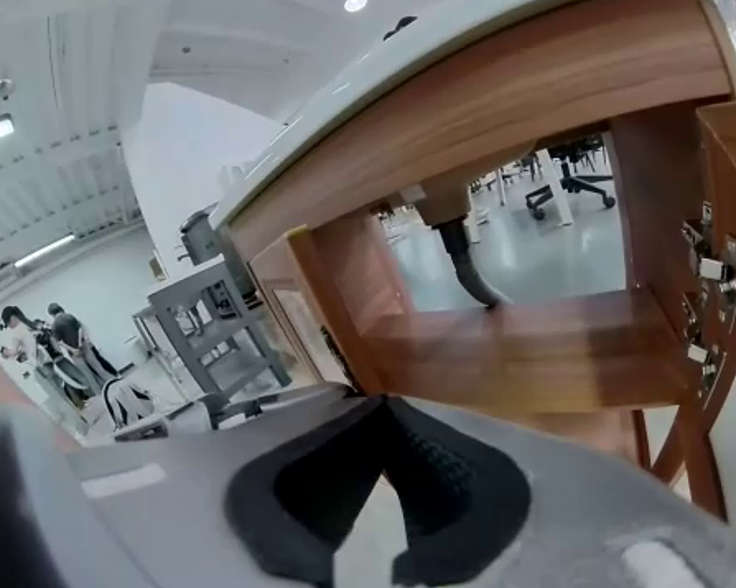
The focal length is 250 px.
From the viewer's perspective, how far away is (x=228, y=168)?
9.778 ft

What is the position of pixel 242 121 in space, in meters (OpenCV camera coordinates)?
(-2.103, -2.766, 3.274)

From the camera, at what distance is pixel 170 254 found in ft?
6.776

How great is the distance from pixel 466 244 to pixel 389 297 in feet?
1.029

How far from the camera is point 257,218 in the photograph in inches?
11.97

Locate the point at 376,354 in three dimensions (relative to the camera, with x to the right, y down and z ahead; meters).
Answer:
(0.015, 0.114, 0.458)

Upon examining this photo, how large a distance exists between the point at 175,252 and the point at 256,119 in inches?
114.94

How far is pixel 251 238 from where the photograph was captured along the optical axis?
34.2cm

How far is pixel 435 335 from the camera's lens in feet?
1.418

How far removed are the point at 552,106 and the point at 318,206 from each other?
0.672 ft

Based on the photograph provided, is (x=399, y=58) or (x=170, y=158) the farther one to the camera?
(x=170, y=158)

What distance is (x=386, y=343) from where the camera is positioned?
0.480 m

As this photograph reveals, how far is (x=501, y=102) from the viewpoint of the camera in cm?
10.6

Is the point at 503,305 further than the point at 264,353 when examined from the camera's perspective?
No

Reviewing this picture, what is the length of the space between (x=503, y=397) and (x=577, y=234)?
95.6cm

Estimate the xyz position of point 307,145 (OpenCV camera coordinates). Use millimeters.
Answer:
(-55, -127, 190)

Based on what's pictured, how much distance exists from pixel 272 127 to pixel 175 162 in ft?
6.462

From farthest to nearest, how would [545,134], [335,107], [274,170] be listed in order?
[274,170]
[335,107]
[545,134]

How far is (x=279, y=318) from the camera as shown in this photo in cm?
38.7

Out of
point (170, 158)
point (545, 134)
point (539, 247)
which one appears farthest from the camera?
point (170, 158)

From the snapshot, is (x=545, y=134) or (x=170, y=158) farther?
(x=170, y=158)

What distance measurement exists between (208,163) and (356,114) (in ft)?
12.513

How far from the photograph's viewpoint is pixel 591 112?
8.1cm
